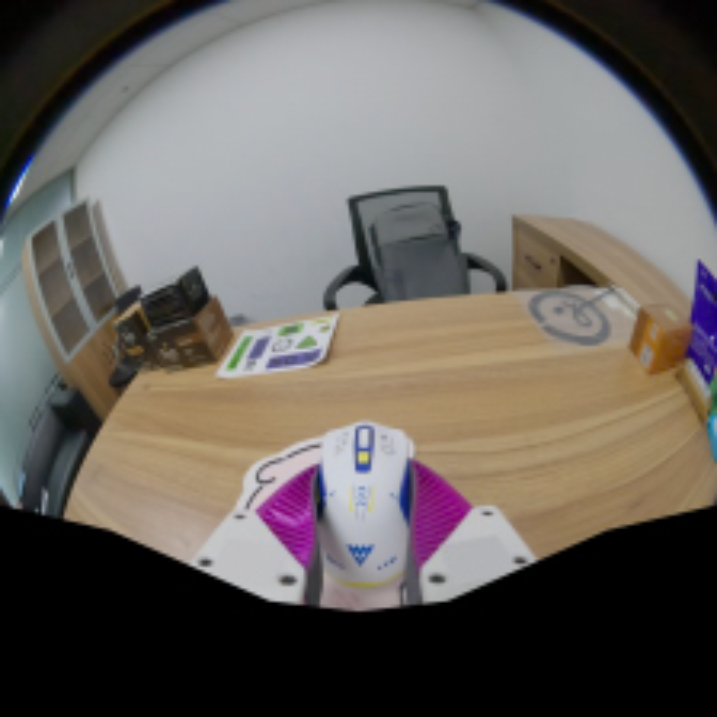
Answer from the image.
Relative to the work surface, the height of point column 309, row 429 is 0.0 centimetres.
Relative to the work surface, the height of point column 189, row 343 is 5.4 centimetres.
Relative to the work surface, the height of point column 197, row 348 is 3.9 centimetres.
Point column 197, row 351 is 3.3 centimetres above the work surface.
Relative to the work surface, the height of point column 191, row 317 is 9.8 centimetres.
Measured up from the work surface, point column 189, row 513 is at 0.0 centimetres.
